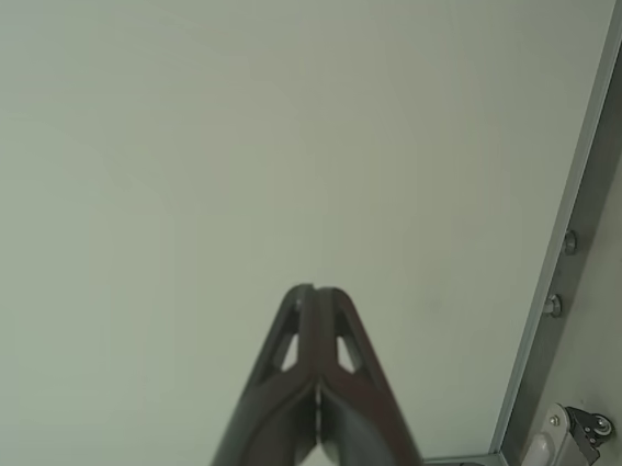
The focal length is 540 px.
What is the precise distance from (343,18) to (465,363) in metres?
0.538

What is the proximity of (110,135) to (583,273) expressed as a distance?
0.679 meters

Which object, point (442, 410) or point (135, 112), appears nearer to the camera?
point (135, 112)

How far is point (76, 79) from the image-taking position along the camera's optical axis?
1.904 ft

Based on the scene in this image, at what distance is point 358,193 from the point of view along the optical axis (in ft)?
2.231

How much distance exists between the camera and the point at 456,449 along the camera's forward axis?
0.917 metres

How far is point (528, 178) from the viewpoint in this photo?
69.7 cm

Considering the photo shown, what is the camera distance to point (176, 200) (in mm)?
655

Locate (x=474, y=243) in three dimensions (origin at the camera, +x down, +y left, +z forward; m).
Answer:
(0.015, -0.221, 0.732)

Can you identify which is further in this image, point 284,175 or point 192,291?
point 192,291

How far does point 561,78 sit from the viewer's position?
25.20 inches

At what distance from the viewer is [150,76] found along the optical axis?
1.937ft

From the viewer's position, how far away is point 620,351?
71.5 cm

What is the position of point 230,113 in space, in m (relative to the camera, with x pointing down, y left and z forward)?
(-0.136, 0.091, 0.619)

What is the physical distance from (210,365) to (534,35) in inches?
23.46

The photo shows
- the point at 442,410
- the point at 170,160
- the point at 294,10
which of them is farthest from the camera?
the point at 442,410

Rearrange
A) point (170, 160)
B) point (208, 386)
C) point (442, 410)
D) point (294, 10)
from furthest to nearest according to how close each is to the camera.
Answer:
point (442, 410) > point (208, 386) > point (170, 160) > point (294, 10)

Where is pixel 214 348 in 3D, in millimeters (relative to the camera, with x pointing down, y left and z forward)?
(165, 137, 759)

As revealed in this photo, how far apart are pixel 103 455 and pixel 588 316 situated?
765 millimetres

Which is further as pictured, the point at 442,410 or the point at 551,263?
the point at 442,410

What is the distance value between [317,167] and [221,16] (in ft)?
0.656

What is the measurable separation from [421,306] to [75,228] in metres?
0.477

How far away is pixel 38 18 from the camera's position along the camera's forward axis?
550 mm
